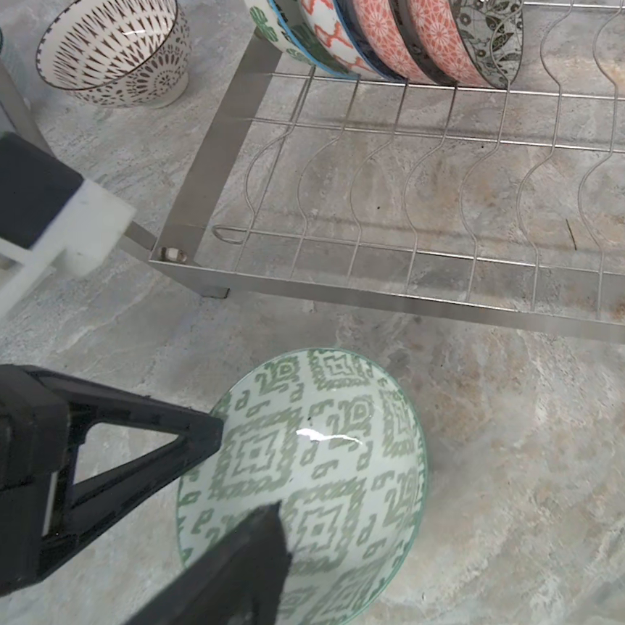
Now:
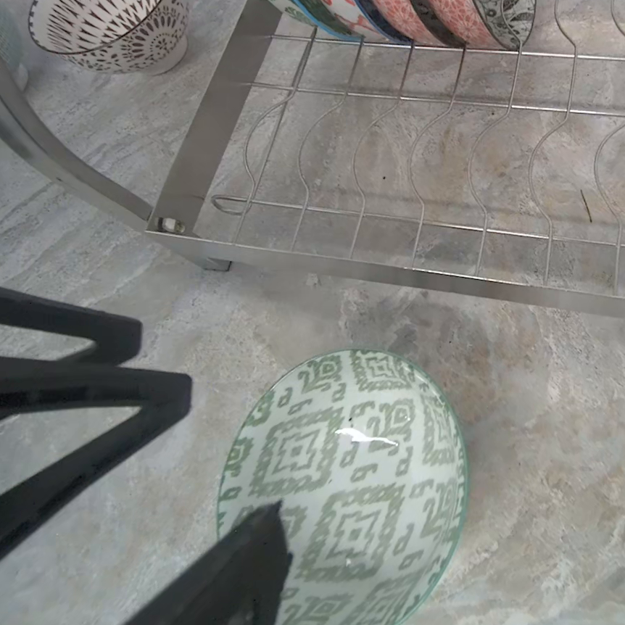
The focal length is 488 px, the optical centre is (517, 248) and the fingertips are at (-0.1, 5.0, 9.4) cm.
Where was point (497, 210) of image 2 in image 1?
[486, 239]
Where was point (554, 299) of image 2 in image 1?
[540, 323]
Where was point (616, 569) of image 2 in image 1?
[602, 584]
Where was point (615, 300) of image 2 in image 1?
[599, 324]
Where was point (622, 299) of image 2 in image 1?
[605, 323]
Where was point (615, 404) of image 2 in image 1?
[599, 424]
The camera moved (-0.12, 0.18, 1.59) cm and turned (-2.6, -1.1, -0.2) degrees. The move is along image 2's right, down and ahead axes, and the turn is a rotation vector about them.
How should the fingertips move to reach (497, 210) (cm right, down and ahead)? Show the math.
Match in image 1: (486, 239)
Lens distortion: small
Corrected for the turn = (486, 239) rotated by (2.6, 1.1, 0.2) degrees = (495, 217)
Parallax in y = 217 − 210 = 7 px, too small to triangulate
Estimated depth ≈ 33.1 cm
Right of the camera ≈ -1.4 cm
Down from the camera ≈ -2.4 cm
Offset = (right, down, depth) − fingertips = (-1.4, -2.4, 33.1) − (-0.1, 5.0, 9.4) = (-1.3, -7.4, 23.7) cm
Between the fingers? no
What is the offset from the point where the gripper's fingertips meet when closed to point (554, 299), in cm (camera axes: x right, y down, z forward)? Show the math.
Match in image 1: (540, 323)
Lens distortion: small
Corrected for the turn = (540, 323) rotated by (2.6, 1.1, 0.2) degrees = (549, 301)
Parallax in x = 549 − 554 = -5 px, too small to triangulate
Estimated depth ≈ 27.0 cm
Right of the camera ≈ 2.0 cm
Down from the camera ≈ 2.6 cm
Offset = (right, down, depth) − fingertips = (2.0, 2.6, 27.0) − (-0.1, 5.0, 9.4) = (2.1, -2.4, 17.6) cm
Between the fingers? no
